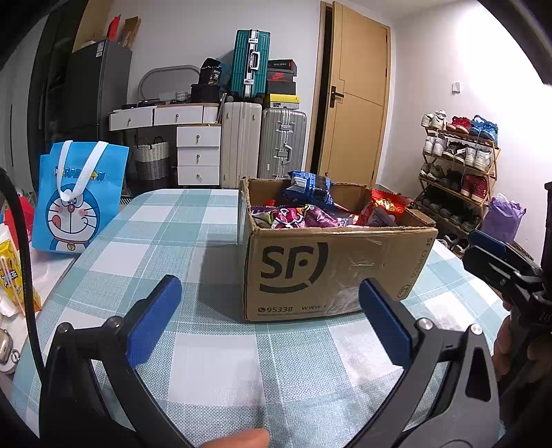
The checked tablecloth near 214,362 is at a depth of 18.3 centimeters.
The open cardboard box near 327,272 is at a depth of 21.1 centimeters.
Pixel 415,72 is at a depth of 191.0 centimeters.
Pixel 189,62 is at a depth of 163.2 centimeters.
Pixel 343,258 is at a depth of 20.5 centimeters.
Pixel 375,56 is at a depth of 211.5 centimeters.
